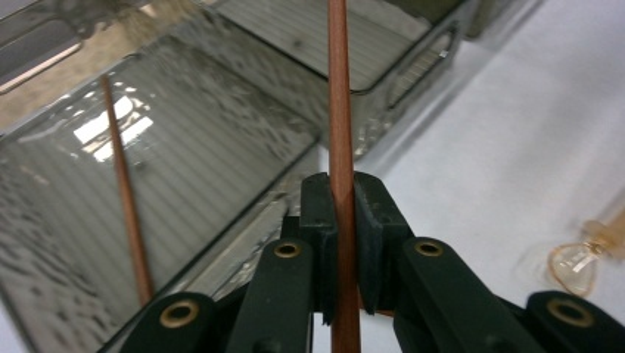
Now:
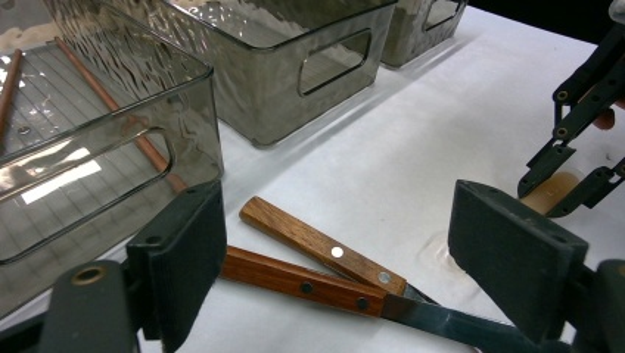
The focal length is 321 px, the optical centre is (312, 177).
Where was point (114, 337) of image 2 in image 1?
on the gripper
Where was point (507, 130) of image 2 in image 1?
[609, 109]
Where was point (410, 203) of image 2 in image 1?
[503, 214]
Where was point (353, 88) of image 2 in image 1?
[433, 79]
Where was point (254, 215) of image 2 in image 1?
hidden
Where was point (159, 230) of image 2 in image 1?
on the gripper
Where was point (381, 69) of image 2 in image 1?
[460, 46]
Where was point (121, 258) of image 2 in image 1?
hidden
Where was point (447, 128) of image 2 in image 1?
[538, 116]
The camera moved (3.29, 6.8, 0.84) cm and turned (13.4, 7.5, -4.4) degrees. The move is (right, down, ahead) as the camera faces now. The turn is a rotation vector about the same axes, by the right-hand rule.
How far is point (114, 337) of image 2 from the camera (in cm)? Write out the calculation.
Match in image 1: it moves with the camera, so can't triangulate
Depth ≈ 4.7 cm
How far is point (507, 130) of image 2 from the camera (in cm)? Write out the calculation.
Match in image 1: (609, 109)
Lens distortion: small
Without the rotation = (609, 109) rotated by (-13.4, -7.5, 4.4) degrees = (537, 207)
Parallax in y = 207 − 130 = 77 px
Pixels from centre = 207 − 177 = 30 px
Depth = (focal length × move down − pixels from centre × move ahead) / parallax = (321 × 6.8 − 30 × 0.84) / 77 = (2182.8 − 25.2) / 77 = 2157.6 / 77 = 28.0 cm
